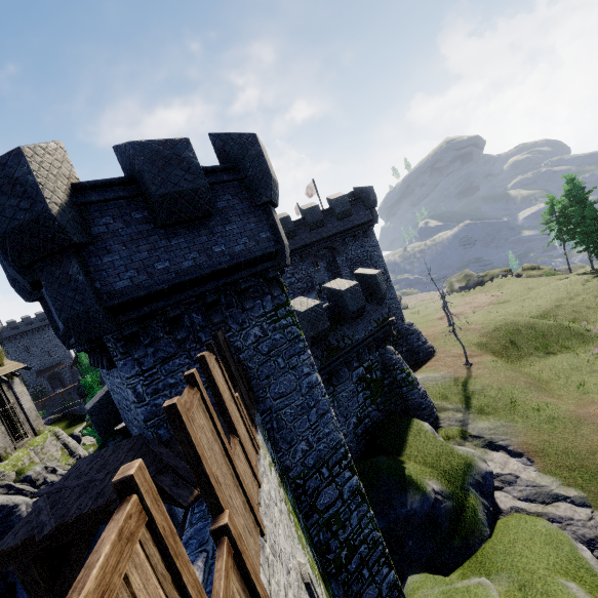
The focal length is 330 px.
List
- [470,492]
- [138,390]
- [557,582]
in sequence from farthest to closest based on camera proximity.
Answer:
[470,492] > [557,582] > [138,390]

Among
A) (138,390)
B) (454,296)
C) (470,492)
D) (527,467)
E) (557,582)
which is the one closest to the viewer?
(138,390)

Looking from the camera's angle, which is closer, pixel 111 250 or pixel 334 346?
pixel 111 250

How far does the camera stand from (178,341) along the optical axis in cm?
772

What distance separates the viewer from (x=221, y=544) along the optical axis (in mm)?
2689

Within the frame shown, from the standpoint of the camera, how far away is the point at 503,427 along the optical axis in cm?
1765

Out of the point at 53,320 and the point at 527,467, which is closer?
the point at 53,320

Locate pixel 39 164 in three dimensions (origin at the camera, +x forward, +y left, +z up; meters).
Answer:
(6.01, 4.76, 2.46)

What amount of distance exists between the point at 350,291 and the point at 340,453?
888cm

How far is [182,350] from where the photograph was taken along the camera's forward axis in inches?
311

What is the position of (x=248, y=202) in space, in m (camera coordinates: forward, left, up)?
(9.07, 1.39, 2.66)

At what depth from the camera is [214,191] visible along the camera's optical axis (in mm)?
8507

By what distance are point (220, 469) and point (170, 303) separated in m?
4.93

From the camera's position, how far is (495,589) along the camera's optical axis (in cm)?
1041

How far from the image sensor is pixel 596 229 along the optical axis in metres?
40.3

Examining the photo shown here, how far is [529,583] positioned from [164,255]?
46.5 feet

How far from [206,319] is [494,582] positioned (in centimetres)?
1268

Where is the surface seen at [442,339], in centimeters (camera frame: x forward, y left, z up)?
(3184, -1390, -387)

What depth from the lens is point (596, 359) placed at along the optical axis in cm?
2239

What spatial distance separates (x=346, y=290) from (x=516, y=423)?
11.6 meters

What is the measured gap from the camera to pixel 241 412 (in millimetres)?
5730

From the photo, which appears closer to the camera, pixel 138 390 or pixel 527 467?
pixel 138 390

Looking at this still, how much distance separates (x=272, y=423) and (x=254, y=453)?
355 centimetres
